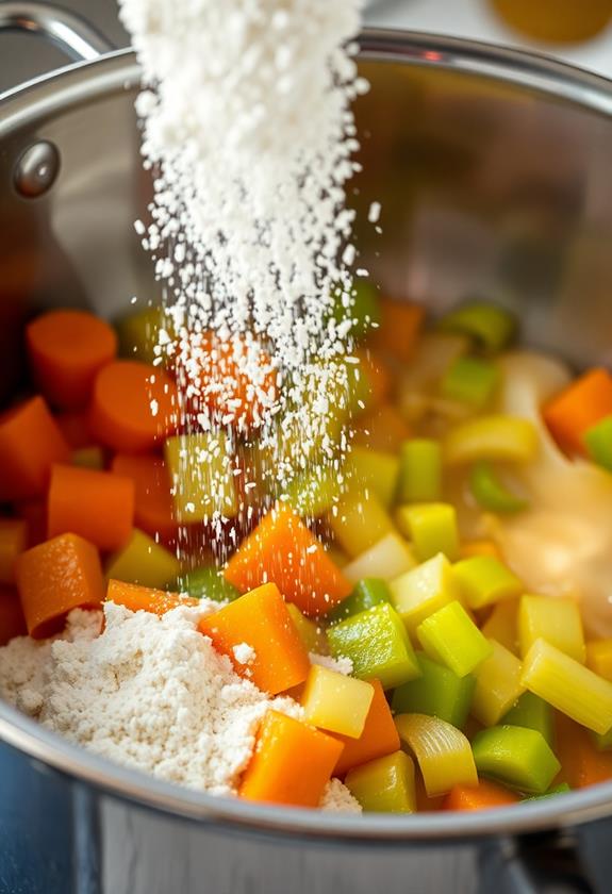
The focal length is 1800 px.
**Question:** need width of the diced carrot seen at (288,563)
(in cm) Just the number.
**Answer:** 1.9

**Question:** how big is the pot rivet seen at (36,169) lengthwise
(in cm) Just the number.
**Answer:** 1.3

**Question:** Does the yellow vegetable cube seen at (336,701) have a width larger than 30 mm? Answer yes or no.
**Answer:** No.

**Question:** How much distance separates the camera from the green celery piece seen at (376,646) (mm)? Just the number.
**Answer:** 369

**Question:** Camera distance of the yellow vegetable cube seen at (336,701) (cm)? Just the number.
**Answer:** 34.8

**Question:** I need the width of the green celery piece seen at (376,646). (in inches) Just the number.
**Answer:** 0.6

